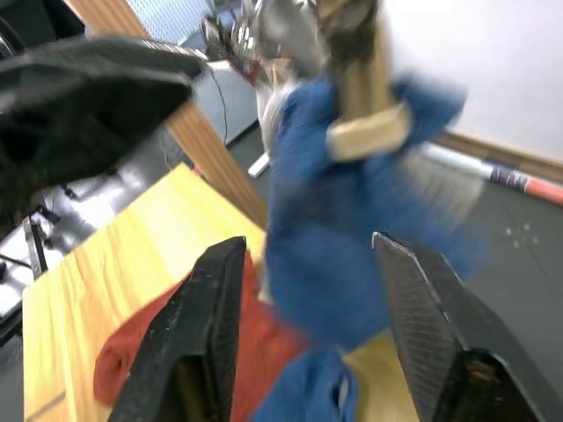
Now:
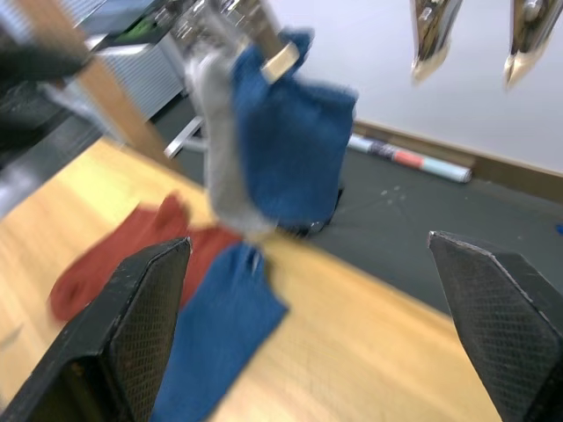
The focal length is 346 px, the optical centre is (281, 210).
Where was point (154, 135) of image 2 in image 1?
[233, 166]
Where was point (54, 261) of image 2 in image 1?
[110, 313]
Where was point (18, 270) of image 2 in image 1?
[77, 316]
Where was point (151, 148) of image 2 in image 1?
[229, 180]
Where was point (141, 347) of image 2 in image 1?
on the gripper
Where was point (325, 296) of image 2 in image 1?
out of view
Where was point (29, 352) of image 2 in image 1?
out of view
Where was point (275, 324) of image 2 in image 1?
out of view
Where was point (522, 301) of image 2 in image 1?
on the gripper
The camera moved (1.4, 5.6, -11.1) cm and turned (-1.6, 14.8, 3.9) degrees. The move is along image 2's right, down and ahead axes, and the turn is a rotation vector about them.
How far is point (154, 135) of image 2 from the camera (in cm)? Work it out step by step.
Match in image 1: (233, 166)
Lens distortion: small
Without the rotation = (233, 166) rotated by (1.6, -14.8, -3.9) degrees = (132, 159)
Disparity in y = 159 − 135 = 24 px
Pixels from centre = 159 − 210 = -51 px
Depth = (focal length × move down − pixels from centre × move ahead) / disparity = (346 × 5.6 − (-51) × (-11.1)) / 24 = (1937.6 − 566.1) / 24 = 1371.5 / 24 = 57.1 cm
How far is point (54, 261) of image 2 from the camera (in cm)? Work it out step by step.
Match in image 1: (110, 313)
Lens distortion: small
Without the rotation = (110, 313) rotated by (1.6, -14.8, -3.9) degrees = (-9, 337)
Disparity in y = 337 − 261 = 76 px
Pixels from centre = 337 − 210 = 127 px
Depth = (focal length × move down − pixels from centre × move ahead) / disparity = (346 × 5.6 − 127 × (-11.1)) / 76 = (1937.6 − (-1409.7)) / 76 = 3347.3 / 76 = 44.0 cm
